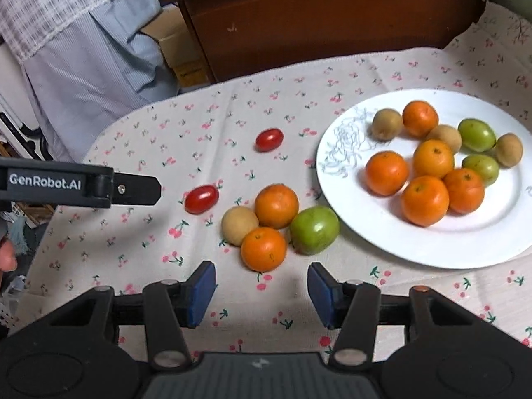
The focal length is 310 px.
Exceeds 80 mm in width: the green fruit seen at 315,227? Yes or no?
no
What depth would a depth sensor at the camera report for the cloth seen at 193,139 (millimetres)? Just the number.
346
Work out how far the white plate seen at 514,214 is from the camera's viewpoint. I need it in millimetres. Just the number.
160
